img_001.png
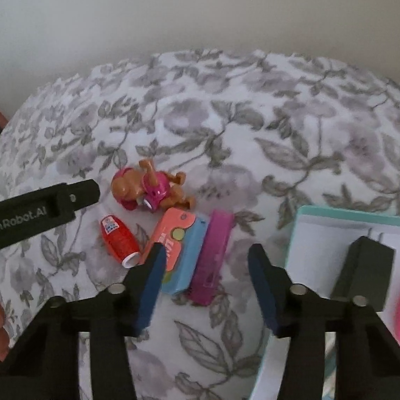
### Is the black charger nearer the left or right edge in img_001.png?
right

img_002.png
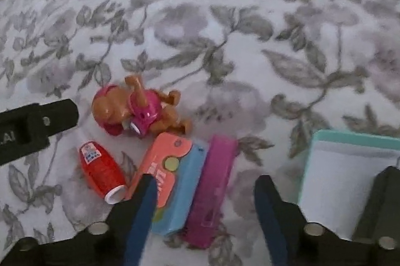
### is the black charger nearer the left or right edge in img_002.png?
right

